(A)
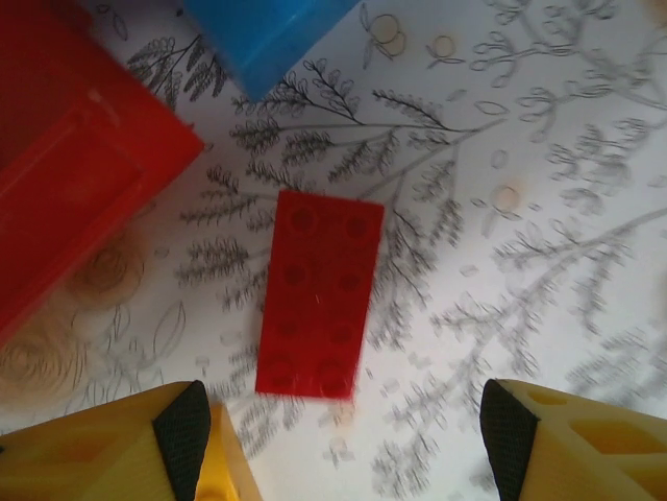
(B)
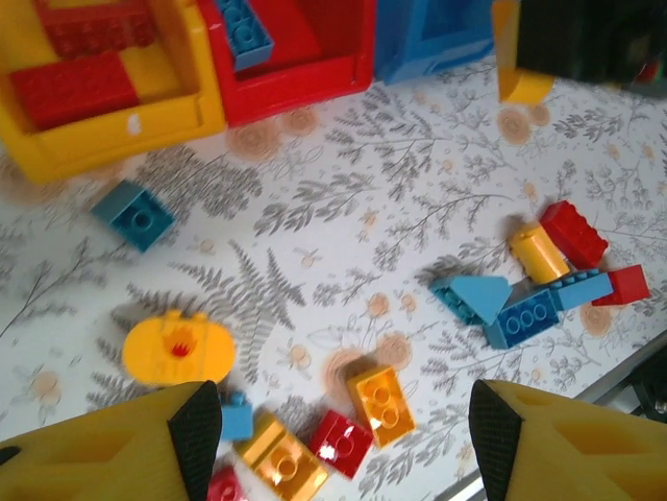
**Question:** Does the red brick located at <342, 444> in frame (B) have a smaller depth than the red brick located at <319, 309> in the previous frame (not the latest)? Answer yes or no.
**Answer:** No.

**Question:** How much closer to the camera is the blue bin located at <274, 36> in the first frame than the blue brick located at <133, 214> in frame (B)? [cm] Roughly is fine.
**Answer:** 17cm.

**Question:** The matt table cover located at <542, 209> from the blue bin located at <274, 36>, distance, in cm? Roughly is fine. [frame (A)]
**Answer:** 11cm.

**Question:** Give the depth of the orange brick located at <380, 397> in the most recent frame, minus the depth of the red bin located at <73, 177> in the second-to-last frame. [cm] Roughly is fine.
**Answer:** 20cm.

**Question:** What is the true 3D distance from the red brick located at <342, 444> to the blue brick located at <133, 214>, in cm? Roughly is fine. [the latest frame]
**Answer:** 20cm.

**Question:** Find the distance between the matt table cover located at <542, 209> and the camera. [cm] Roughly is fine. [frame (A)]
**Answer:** 14cm.

